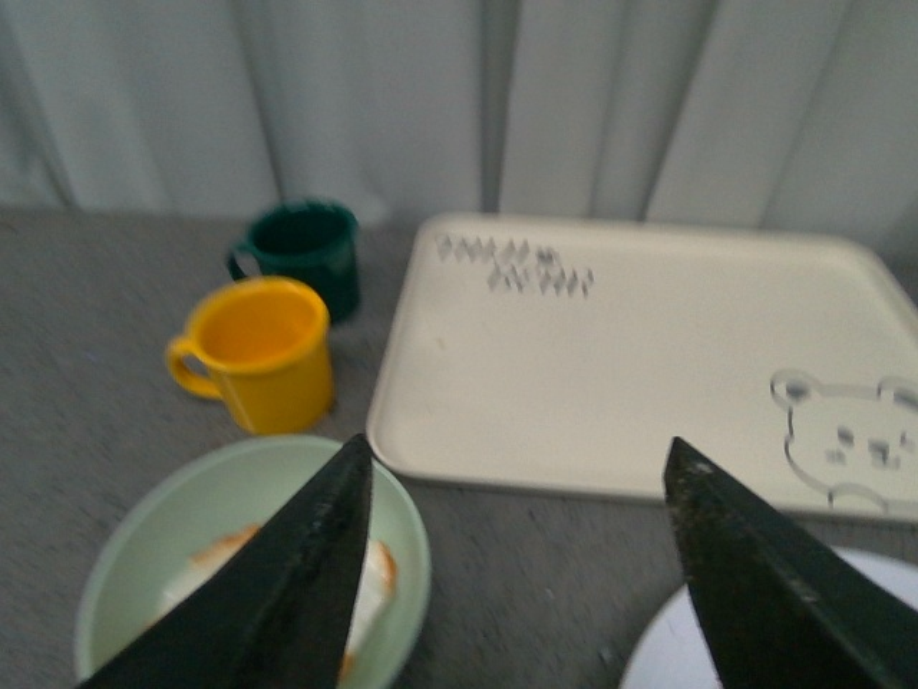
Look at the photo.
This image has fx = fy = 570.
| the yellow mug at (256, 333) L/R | Left. |
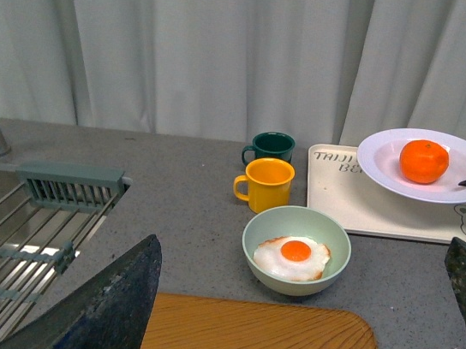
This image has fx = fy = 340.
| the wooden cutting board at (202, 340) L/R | Left. |
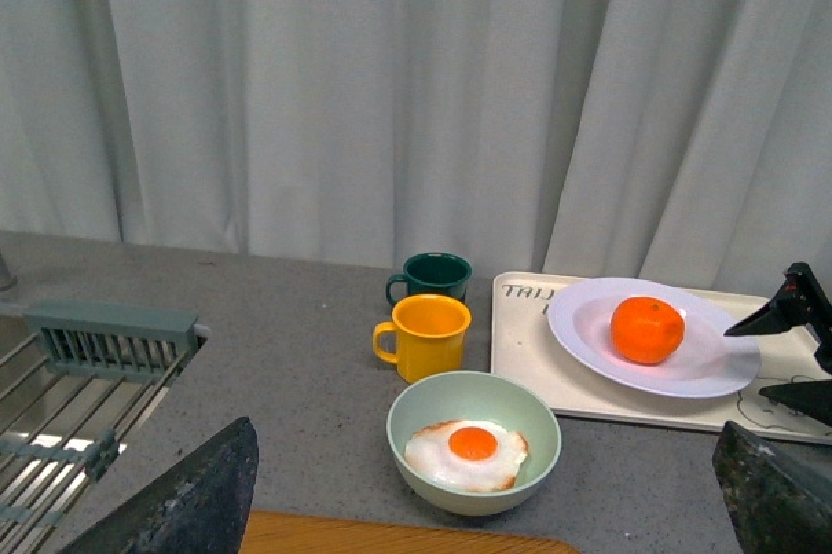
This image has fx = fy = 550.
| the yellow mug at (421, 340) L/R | Left. |
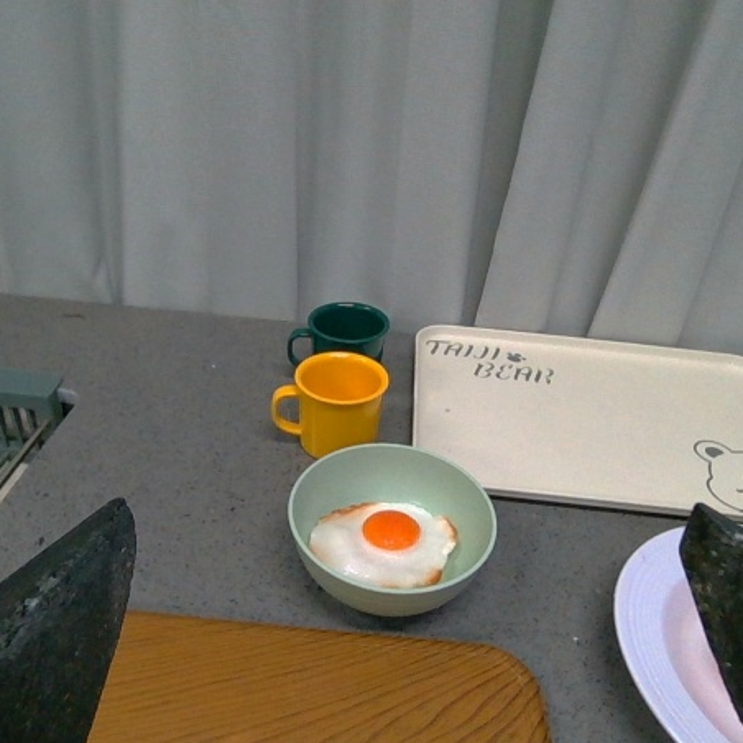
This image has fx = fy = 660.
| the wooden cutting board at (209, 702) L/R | Left. |
